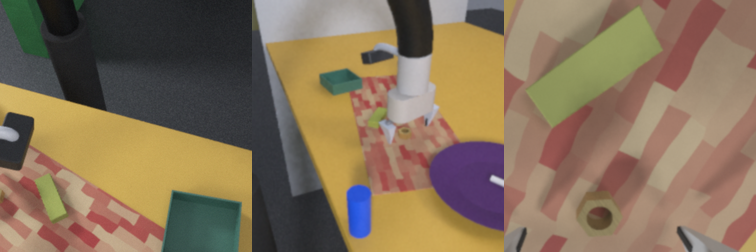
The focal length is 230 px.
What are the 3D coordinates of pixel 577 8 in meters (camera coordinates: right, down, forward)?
(-0.030, -0.062, 0.134)

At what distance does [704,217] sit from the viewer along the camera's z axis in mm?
170

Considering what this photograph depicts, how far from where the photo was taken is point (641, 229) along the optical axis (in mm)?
161

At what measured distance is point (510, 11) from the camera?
5.03 inches

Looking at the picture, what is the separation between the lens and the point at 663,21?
14.6 centimetres

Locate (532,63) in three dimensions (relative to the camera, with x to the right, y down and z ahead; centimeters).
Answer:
(-5.7, -3.5, 13.2)

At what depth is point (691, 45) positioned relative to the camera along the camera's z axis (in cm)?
15.1

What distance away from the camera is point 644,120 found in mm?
151

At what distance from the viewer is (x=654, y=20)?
0.475 ft

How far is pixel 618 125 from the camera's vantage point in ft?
0.485

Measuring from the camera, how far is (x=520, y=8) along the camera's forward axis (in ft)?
0.418
